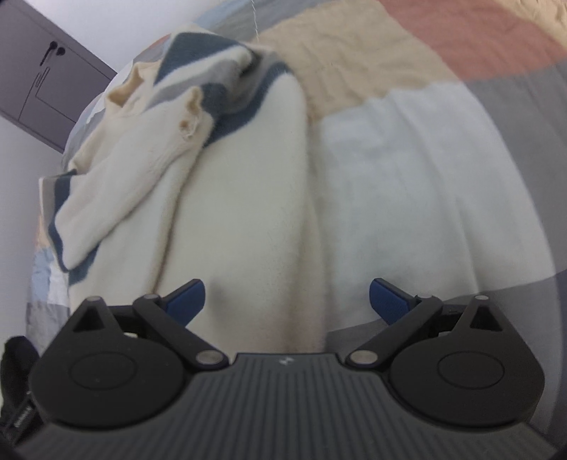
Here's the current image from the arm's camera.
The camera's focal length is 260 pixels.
How far is point 483,323 from me, looking through this camera?

That's 0.068 metres.

How far is point 382,249 from me, looking through this camera?

That's 0.158 metres.

How far is point 371,43 from me, looking through this camera?

That's 0.231 metres.

How far is point 504,224 from me, looking through this camera?

That's 0.120 metres.

How far is point 92,124 from me, looking through this camera?

That's 0.634 metres.

How far is point 363,104 from me, looking through this camera?

That's 0.206 metres.

